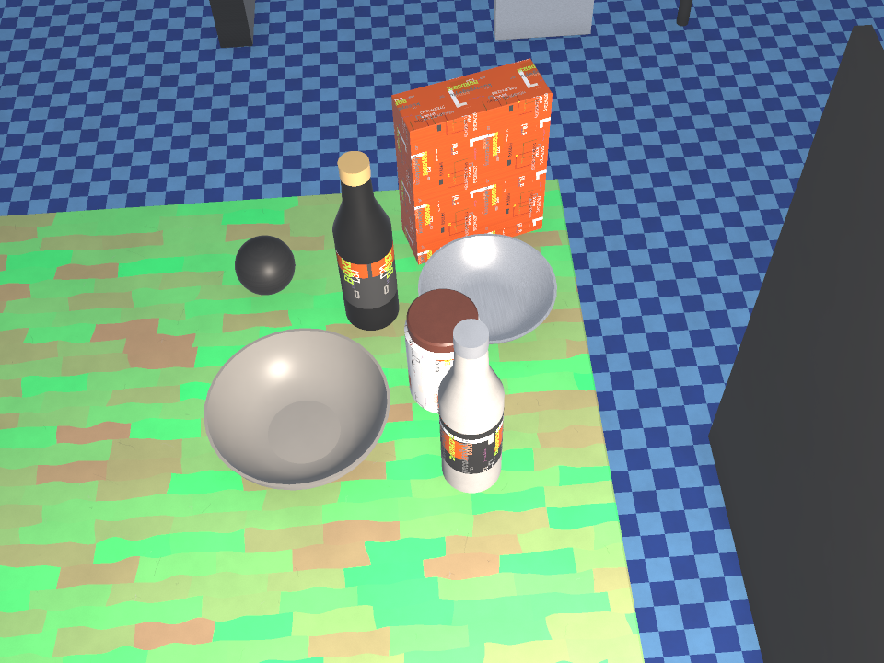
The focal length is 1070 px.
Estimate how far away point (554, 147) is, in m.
2.297
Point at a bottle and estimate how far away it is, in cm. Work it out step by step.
Pixel: (364, 248)
Edges: (334, 244), (391, 236)
Size in the image = sqrt((391 - 334)^2 + (244 - 236)^2) = 58 px
Real size: about 5.8 cm
Distance from the camera = focal length * real size / size in the image = 1070 * 5.8 / 58 = 107.0 cm
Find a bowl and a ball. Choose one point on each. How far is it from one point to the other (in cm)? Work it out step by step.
Bowl: pixel (495, 282), depth: about 120.9 cm
Ball: pixel (264, 265), depth: about 116.1 cm
Difference in the image plane: about 25.3 cm
Depth difference = 120.9 - 116.1 = 4.8 cm
Distance = sqrt(difference in the image plane^2 + depth difference^2) = sqrt(25.3^2 + 4.8^2) = 25.8 cm
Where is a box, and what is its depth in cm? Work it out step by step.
Pixel: (472, 156)
Edges: (399, 181), (548, 141)
Size in the image = sqrt((548 - 399)^2 + (181 - 141)^2) = 154 px
Real size: about 16.5 cm
Distance from the camera = focal length * real size / size in the image = 1070 * 16.5 / 154 = 114.6 cm
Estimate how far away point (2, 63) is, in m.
2.500
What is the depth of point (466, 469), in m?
1.022
